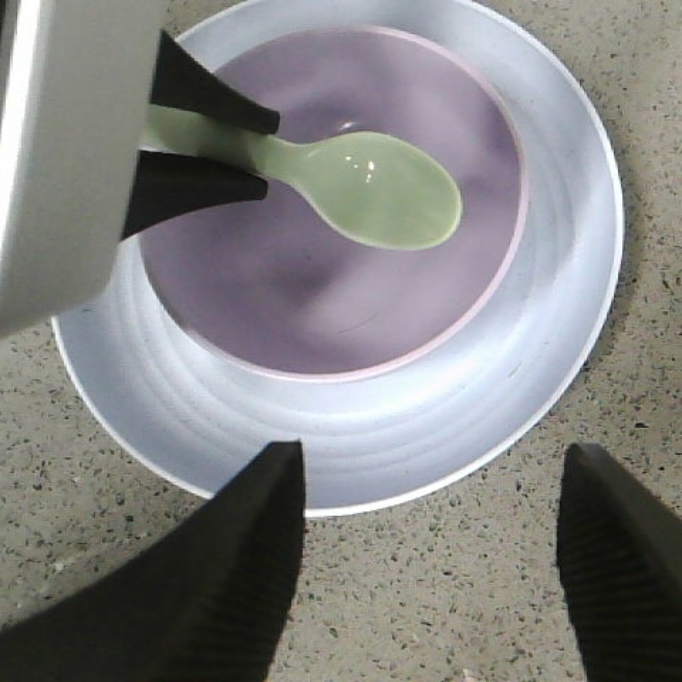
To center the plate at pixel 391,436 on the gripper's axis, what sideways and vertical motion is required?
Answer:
Move the gripper 0.6in to the left and 2.2in down.
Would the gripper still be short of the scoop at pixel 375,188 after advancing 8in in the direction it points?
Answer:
no
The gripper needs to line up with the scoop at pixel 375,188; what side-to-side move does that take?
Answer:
It's 0.7in to the left.
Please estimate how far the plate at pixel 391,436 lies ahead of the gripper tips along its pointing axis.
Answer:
Close to 4.5in.
